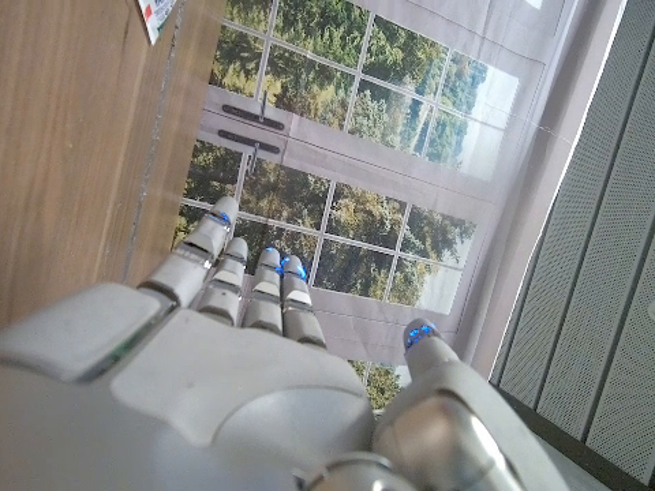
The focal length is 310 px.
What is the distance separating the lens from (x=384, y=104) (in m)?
0.695

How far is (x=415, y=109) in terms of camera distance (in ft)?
2.345

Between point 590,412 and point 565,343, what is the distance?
0.799 ft

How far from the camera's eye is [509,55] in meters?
0.756

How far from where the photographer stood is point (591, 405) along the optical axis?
1.176 m

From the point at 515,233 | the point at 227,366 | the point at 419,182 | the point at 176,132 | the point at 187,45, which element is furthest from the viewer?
the point at 515,233

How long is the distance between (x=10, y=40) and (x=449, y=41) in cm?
78.9

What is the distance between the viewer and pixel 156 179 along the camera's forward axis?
400 millimetres

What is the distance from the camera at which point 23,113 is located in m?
0.150

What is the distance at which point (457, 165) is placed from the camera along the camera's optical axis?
0.761m

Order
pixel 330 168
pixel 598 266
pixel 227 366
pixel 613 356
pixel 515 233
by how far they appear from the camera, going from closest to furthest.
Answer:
1. pixel 227 366
2. pixel 330 168
3. pixel 515 233
4. pixel 613 356
5. pixel 598 266

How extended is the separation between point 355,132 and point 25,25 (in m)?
0.597

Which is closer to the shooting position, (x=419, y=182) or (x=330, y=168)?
(x=330, y=168)

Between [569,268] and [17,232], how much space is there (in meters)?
1.720

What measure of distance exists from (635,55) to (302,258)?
1694 mm

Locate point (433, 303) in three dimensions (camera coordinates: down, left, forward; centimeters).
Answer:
(14.0, -27.1, 80.0)

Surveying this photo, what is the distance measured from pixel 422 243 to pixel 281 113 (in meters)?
0.431

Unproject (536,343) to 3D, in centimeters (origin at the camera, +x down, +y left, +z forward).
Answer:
(40.7, -93.6, 140.9)

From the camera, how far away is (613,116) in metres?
1.383

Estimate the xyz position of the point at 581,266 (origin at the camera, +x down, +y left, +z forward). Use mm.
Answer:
(84, -1061, 1333)

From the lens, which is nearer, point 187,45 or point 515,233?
point 187,45

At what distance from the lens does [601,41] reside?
2.575ft

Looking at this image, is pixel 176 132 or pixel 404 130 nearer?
pixel 176 132
